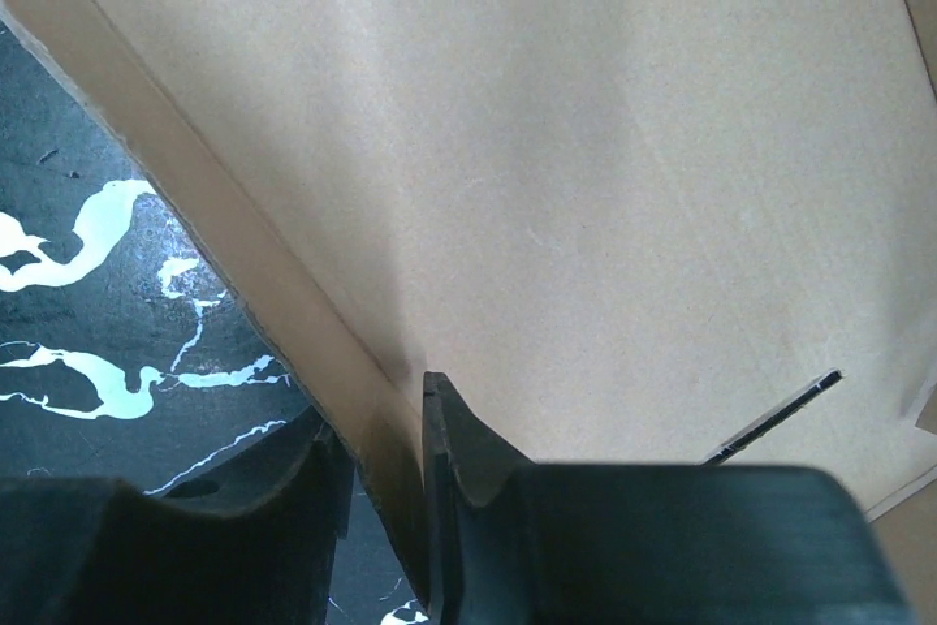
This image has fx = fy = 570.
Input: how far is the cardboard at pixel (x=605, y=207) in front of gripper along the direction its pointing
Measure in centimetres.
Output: 4.3 centimetres
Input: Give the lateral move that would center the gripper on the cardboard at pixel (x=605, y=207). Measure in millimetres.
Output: 62 millimetres to the right
